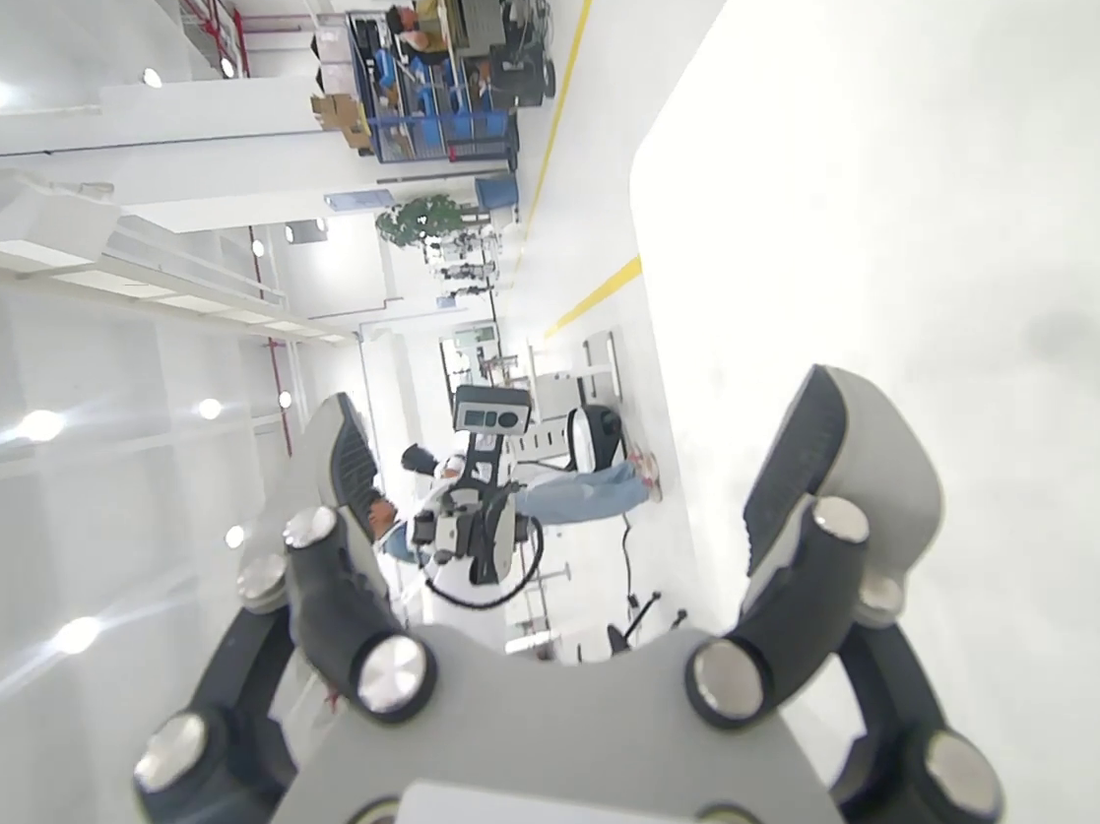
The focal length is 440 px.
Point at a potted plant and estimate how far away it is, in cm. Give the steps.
Pixel: (428, 216)
Opposite edges: (379, 232), (461, 207)
Apparent size = sqrt((461 - 379)**2 + (232 - 207)**2) = 86 px
Real size ~ 101.5 cm
Depth = focal length * real size / apparent size = 440 * 101.5 / 86 = 519.3 cm
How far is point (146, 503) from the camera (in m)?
3.926
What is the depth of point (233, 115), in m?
3.898
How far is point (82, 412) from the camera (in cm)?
357.9
